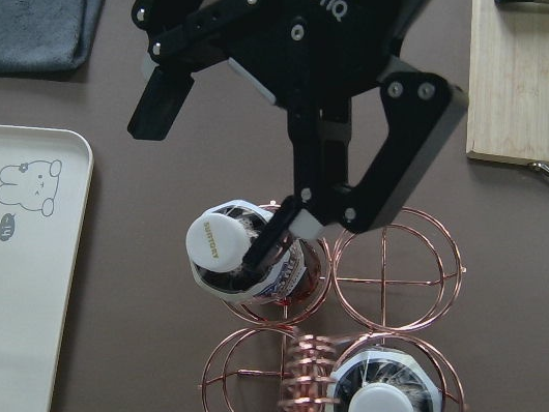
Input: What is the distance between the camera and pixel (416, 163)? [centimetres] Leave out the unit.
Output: 16.9
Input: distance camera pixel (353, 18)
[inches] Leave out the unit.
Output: 6.8
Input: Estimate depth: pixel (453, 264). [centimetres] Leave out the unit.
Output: 46.2
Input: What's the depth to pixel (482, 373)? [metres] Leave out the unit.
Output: 0.436
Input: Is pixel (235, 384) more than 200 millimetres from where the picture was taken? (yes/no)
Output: Yes
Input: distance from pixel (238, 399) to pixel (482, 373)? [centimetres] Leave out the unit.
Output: 22.2
